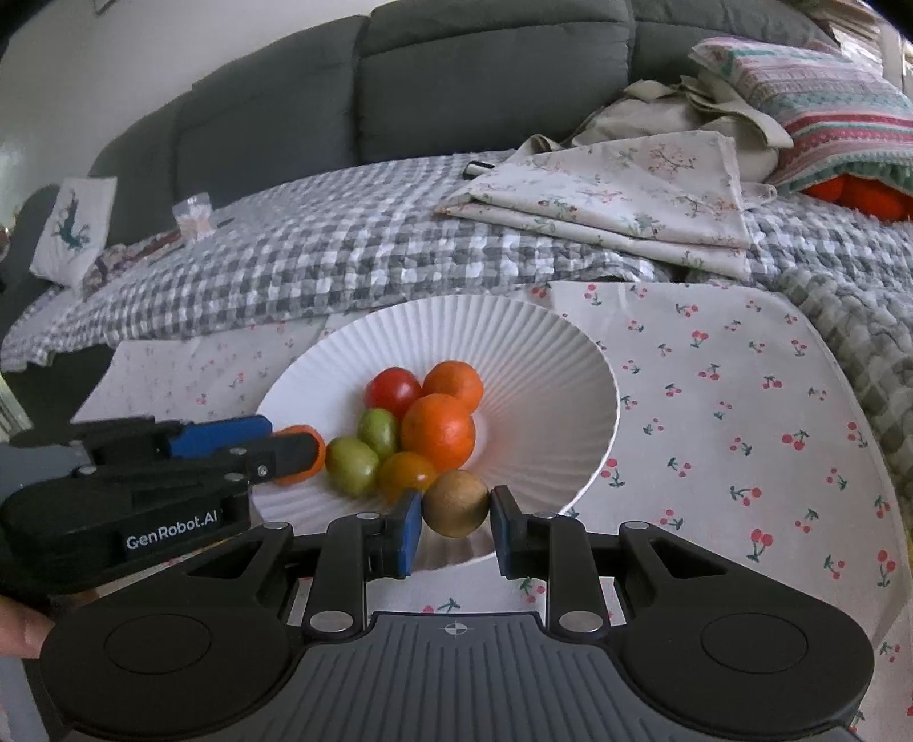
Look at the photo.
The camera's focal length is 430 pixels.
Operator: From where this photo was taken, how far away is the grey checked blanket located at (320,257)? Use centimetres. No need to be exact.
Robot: 40 cm
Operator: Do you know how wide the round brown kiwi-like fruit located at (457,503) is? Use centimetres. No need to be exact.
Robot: 2 cm
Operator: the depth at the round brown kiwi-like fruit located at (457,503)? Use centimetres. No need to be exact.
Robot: 13 cm
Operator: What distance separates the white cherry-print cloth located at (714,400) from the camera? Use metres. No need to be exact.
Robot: 0.22 m
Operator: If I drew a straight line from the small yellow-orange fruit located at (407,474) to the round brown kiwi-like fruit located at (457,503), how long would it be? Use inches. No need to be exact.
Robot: 3 in
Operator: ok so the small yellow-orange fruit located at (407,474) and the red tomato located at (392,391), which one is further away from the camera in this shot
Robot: The red tomato
